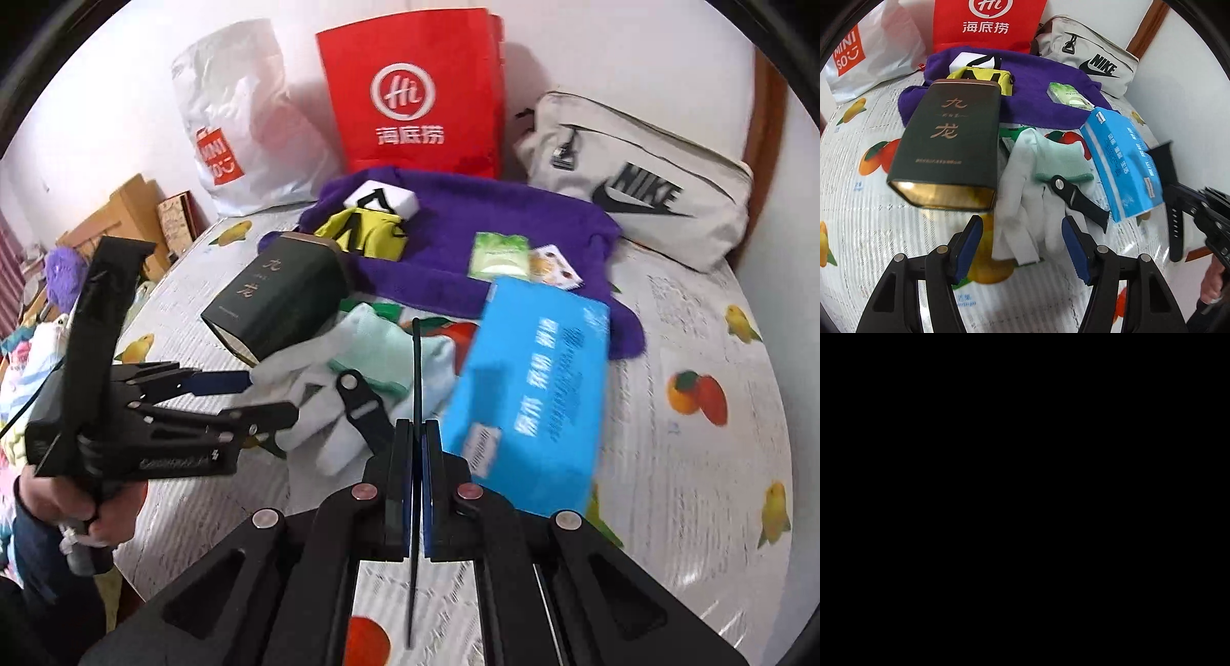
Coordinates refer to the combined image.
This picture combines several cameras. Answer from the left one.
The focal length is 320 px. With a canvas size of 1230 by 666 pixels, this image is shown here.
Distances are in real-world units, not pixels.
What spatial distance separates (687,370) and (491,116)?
14.06 inches

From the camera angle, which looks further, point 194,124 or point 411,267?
point 194,124

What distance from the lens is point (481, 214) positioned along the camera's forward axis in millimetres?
366

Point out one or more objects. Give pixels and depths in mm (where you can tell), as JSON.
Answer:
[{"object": "grey Nike bag", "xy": [640, 184], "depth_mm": 269}, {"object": "red Haidilao bag", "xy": [410, 92], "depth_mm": 301}, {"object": "white Miniso bag", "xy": [231, 128], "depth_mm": 295}, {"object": "black watch strap", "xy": [416, 359]}]

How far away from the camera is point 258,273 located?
242 millimetres

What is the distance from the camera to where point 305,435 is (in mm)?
202

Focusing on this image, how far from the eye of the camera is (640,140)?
0.808 ft

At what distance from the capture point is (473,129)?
0.322 metres

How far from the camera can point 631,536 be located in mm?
147

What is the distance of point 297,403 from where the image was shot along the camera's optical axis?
217mm

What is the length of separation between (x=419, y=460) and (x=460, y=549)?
0.043 m

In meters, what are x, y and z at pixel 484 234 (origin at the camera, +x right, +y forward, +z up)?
(0.067, 0.297, 0.114)

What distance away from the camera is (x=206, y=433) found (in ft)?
0.409

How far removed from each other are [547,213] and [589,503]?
0.325 meters

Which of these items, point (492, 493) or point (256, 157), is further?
point (256, 157)

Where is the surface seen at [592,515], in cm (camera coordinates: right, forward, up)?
(11.6, 16.3, -11.1)

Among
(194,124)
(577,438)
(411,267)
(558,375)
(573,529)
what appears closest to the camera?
(573,529)

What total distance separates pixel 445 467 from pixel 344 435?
13.4 centimetres
